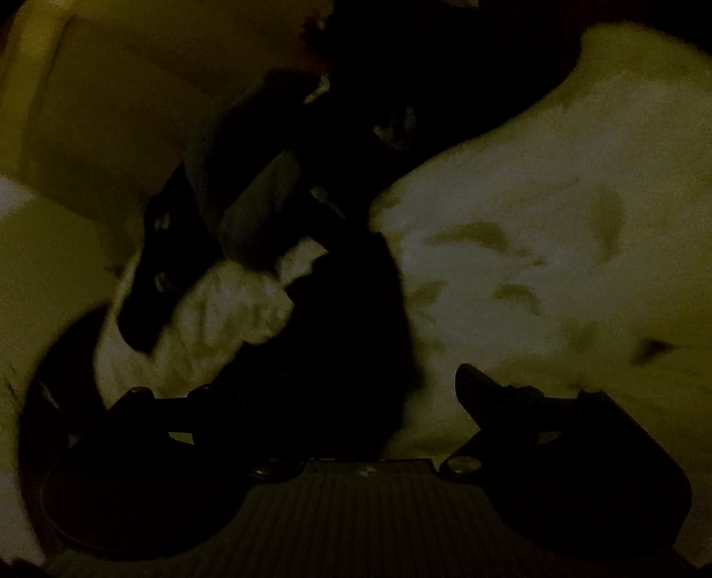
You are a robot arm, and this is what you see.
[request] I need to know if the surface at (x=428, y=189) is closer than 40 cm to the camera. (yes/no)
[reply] Yes.
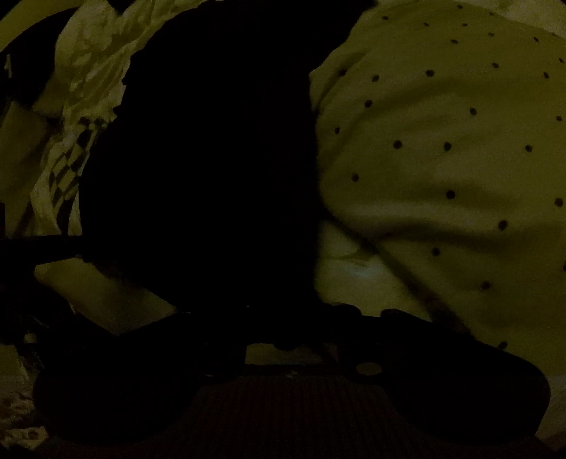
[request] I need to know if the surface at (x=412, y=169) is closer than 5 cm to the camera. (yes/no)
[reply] No.
